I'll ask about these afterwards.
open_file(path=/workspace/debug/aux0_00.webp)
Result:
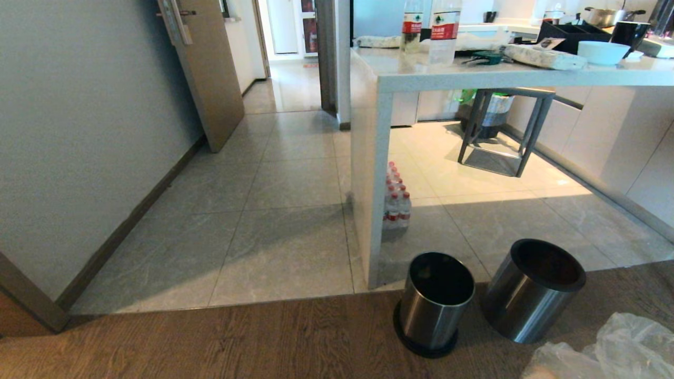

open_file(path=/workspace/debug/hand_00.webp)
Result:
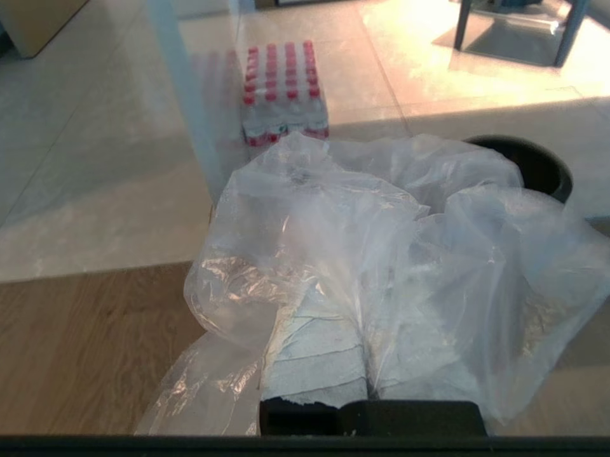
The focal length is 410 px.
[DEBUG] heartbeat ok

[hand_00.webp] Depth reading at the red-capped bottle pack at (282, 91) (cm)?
114
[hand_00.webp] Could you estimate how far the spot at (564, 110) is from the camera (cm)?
132
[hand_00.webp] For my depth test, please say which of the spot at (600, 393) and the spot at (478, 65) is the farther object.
spot at (478, 65)
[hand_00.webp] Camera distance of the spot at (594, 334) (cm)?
78
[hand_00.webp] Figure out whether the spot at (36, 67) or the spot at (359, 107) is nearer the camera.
spot at (359, 107)
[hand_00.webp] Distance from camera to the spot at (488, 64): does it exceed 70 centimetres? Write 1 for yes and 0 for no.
1
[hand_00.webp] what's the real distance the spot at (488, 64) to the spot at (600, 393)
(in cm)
129
